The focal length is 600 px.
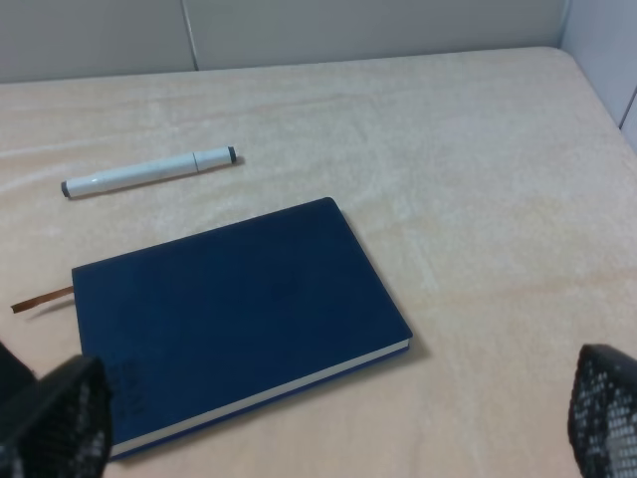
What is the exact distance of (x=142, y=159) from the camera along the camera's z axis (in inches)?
21.83

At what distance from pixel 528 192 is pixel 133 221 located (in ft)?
1.088

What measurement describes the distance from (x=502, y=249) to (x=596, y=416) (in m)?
0.379

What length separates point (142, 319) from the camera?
0.419 meters

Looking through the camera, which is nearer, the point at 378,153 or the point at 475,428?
the point at 475,428

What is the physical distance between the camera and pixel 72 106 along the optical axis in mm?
608

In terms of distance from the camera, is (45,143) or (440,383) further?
(45,143)

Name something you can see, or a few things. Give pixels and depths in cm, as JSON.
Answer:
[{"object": "notebook", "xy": [238, 319], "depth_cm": 41.7}, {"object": "pen", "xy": [150, 171], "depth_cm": 52.4}]

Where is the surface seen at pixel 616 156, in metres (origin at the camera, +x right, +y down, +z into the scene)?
(0.264, -0.074, 0.545)

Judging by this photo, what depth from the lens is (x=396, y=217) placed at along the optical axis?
50.1cm

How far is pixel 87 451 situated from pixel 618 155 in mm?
548

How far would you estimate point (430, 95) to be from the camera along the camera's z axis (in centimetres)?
61.2

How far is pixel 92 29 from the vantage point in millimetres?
600

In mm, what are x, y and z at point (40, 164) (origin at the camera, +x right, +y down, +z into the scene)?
(-252, -67, 550)

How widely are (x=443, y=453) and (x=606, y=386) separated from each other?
0.937 ft

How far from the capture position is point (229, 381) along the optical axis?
1.265ft

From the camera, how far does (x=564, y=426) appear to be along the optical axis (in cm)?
38.0

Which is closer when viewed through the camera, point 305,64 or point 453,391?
point 453,391
